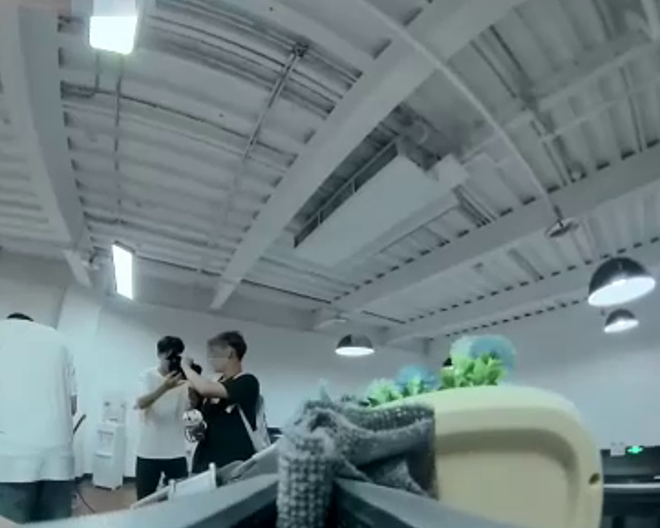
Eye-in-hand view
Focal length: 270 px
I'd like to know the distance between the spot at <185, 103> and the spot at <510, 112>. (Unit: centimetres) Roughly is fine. Approx. 206 cm.
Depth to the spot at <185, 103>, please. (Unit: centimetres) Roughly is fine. Approx. 169 cm.
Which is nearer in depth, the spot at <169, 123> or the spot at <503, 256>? The spot at <169, 123>.
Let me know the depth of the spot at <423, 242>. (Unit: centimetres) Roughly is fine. Approx. 319 cm.
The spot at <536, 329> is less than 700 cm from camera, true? Yes.
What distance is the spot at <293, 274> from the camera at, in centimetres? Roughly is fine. Approx. 392 cm.
